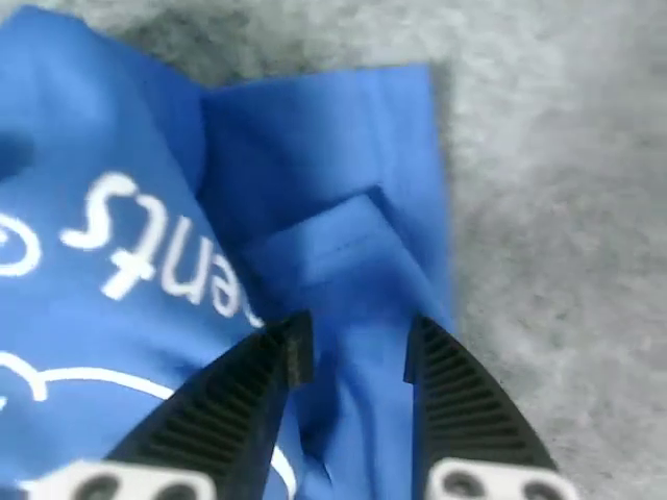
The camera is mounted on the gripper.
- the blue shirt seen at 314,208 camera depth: 127 mm
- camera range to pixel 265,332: 120 mm
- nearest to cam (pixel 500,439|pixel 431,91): pixel 500,439
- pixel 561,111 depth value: 123 mm
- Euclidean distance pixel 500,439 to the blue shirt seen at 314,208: 72 mm
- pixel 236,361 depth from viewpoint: 108 mm
